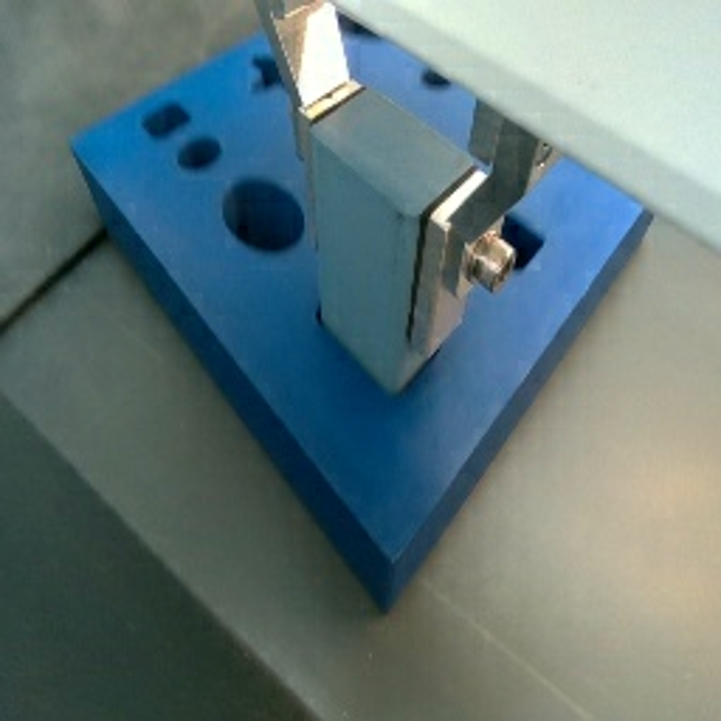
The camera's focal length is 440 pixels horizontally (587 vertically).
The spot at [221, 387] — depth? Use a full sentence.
Seen from the camera, the spot at [221, 387] lies at a depth of 20.6 cm.
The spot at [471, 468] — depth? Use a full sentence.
Seen from the camera, the spot at [471, 468] lies at a depth of 15.5 cm.
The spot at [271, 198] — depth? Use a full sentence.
Seen from the camera, the spot at [271, 198] lies at a depth of 21.2 cm.
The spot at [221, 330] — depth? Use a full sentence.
Seen from the camera, the spot at [221, 330] lies at a depth of 16.6 cm.
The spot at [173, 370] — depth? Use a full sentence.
Seen from the camera, the spot at [173, 370] lies at a depth of 21.9 cm.
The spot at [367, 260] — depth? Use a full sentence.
Seen from the camera, the spot at [367, 260] lies at a depth of 12.8 cm.
